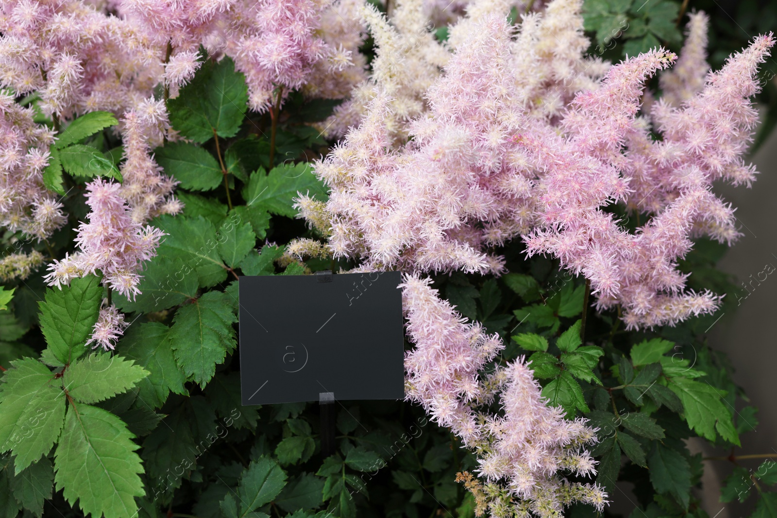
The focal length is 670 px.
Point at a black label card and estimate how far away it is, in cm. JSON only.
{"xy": [322, 337], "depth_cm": 40.9}
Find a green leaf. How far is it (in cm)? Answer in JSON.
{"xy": [203, 335], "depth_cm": 40.0}
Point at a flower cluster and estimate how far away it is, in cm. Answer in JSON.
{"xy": [109, 242], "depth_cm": 36.7}
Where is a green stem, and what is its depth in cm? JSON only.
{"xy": [274, 125], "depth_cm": 49.4}
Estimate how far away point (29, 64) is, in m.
0.45
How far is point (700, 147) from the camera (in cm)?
44.8
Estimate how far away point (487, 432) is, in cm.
39.3
